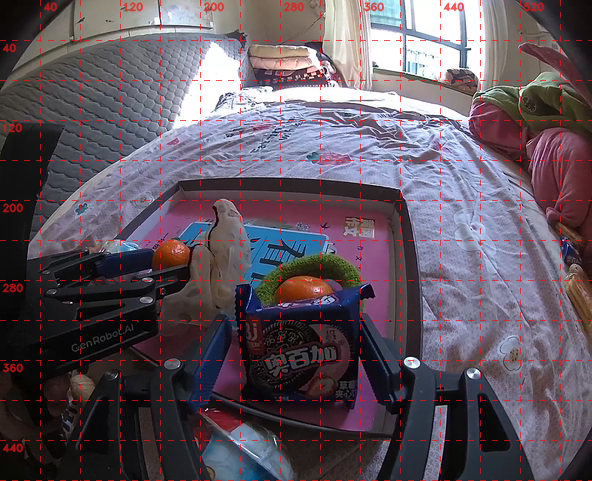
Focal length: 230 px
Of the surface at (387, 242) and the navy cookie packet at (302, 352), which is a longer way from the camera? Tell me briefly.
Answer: The surface at (387, 242) is deeper.
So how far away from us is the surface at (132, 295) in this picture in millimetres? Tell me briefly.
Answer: Maybe 99 millimeters.
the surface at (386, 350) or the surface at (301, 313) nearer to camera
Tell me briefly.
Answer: The surface at (386, 350) is closer to the camera.
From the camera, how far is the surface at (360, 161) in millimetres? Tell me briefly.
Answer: Roughly 347 millimeters.
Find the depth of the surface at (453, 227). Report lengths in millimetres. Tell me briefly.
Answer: The depth is 216 millimeters.
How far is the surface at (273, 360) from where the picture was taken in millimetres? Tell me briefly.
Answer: The depth is 101 millimeters.
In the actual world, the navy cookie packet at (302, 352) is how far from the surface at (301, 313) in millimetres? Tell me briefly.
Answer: They're about 19 millimeters apart.
